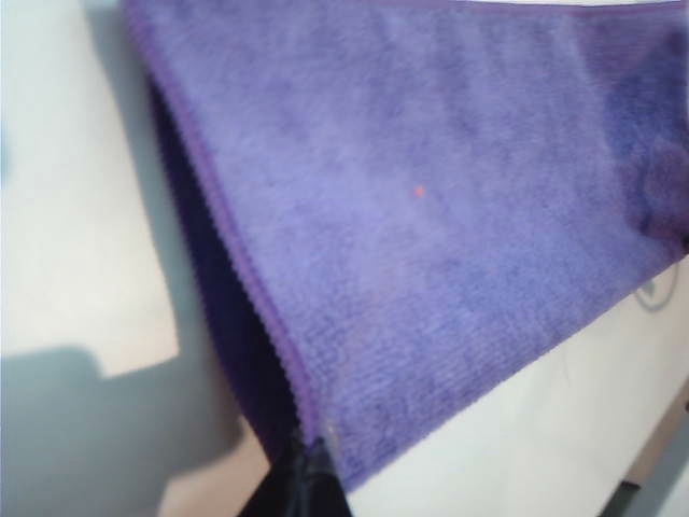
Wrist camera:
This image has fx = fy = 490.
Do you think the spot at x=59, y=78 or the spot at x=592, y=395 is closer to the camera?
The spot at x=59, y=78
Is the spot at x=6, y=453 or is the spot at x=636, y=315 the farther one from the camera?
The spot at x=636, y=315
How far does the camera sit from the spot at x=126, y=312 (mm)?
132 mm
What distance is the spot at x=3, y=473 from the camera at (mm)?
117 mm
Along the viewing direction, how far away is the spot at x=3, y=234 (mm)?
116 mm
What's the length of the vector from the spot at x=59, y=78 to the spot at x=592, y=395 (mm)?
284 mm
